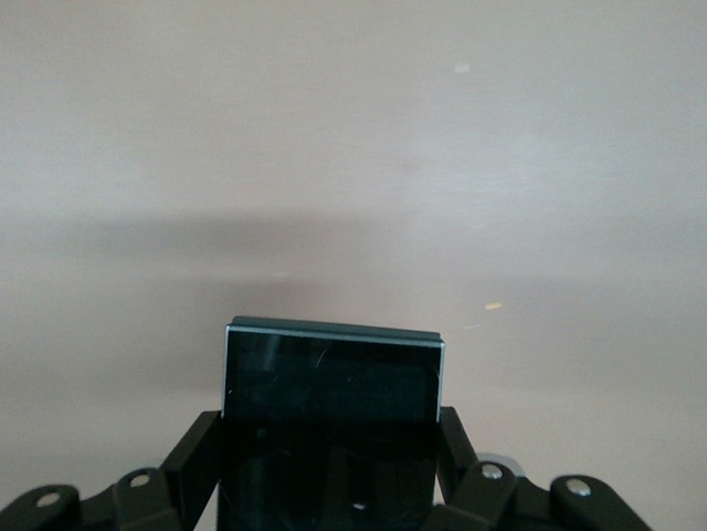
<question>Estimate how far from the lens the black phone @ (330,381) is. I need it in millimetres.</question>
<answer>Roughly 139 millimetres.</answer>
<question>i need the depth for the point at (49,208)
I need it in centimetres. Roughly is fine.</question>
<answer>Approximately 32 centimetres.</answer>
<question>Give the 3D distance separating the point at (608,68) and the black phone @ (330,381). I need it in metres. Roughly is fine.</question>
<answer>It's about 0.31 metres.</answer>
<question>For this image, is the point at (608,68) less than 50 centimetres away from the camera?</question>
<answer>Yes.</answer>
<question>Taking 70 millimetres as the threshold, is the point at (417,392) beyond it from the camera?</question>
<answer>Yes.</answer>
